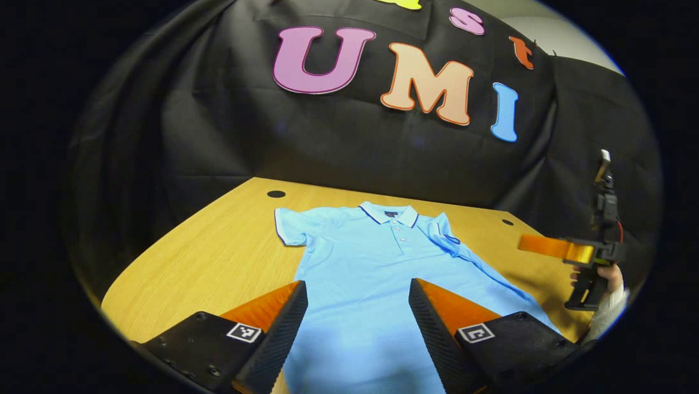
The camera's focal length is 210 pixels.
**Question:** Camera-to-light blue shirt at (x=361, y=285) range (mm)?
**Answer:** Around 259 millimeters

**Question:** Give the 3D distance separating the light blue shirt at (x=361, y=285) and the desk at (x=208, y=266). (in mm)
**Answer:** Around 219 millimeters

**Question:** which one is more distant the spot at (x=527, y=272) or the desk at (x=208, y=266)
**Answer:** The spot at (x=527, y=272)

**Question:** Along the viewing direction, how far away is the spot at (x=402, y=281) (mm)?
**Answer:** Around 272 millimeters

**Question:** Find the distance between the spot at (x=241, y=111) and the spot at (x=278, y=284). (in mm)
**Answer:** Around 586 millimeters

**Question:** I wonder if the spot at (x=278, y=284) is further away from the camera than the spot at (x=478, y=191). Return a boolean.
**Answer:** False

**Question:** For the spot at (x=241, y=111) and the spot at (x=451, y=317), which is farther from the camera?
**Answer:** The spot at (x=241, y=111)

**Question:** Give me the depth of the spot at (x=384, y=192). (in mm)
**Answer:** Around 663 millimeters

